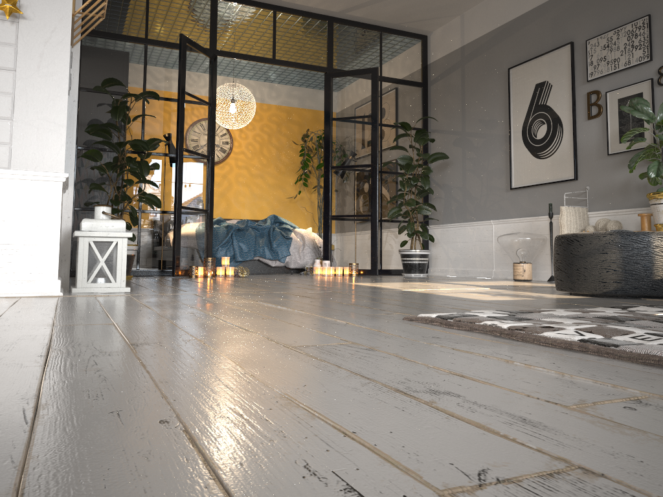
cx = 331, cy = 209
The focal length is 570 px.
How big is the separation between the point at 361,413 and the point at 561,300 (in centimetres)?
229

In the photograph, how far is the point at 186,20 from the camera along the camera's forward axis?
5955mm

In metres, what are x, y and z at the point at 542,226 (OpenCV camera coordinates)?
(1.96, 0.16, 5.32)

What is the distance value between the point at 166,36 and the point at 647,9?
4377mm

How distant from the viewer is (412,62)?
710cm

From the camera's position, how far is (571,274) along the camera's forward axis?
3072 mm

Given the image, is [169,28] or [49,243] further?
[169,28]

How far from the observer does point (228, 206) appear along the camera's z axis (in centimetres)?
870

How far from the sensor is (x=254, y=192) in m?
8.89

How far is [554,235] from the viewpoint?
5.19 m

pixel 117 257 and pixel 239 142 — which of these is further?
pixel 239 142

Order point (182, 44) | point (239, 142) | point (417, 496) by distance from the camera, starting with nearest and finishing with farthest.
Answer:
point (417, 496) → point (182, 44) → point (239, 142)

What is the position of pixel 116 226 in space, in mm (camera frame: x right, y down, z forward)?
(-1165, 94, 3101)

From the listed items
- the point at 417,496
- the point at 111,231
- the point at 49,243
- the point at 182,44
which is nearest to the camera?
the point at 417,496

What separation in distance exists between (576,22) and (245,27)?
3.33 meters

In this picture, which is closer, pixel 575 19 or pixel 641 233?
pixel 641 233

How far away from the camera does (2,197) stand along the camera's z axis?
270 cm

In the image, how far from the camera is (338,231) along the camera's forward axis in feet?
20.9

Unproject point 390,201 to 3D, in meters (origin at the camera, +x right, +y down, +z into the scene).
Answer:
(0.67, -0.09, 6.44)

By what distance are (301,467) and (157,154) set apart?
5.53 m

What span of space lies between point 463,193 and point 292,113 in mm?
3801

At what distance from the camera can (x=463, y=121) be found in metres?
6.48

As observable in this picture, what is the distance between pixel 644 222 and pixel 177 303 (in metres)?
3.37
